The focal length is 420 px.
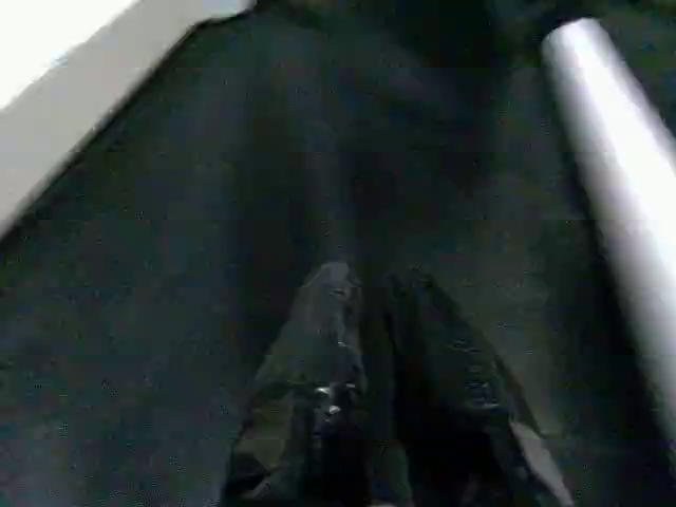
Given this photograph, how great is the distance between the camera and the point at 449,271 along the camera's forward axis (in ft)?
0.538

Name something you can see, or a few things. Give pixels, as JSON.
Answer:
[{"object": "loose leg", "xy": [624, 181]}]

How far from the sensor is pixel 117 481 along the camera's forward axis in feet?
0.317

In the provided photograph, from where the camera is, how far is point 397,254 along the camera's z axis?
0.164 meters

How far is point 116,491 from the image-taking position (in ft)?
0.312
